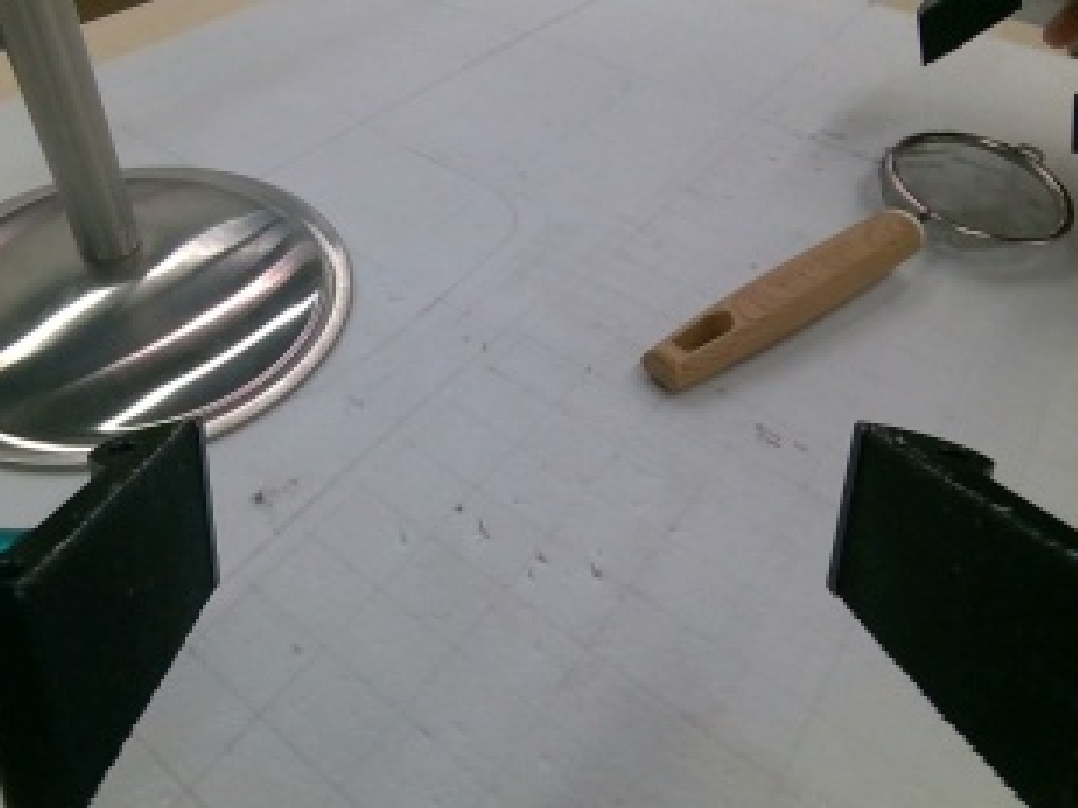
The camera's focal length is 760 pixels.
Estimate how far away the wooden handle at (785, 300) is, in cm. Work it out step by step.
Real size ≈ 1.9 cm
Edge pixels: (770, 274), (800, 326)
Size in the image = √((800 - 770)² + (326 - 274)²) = 60 px
Depth = focal length · real size / size in the image = 760 · 1.9 / 60 = 24.1 cm
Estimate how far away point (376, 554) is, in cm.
18.9
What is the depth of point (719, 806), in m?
0.152
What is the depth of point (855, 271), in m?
0.253
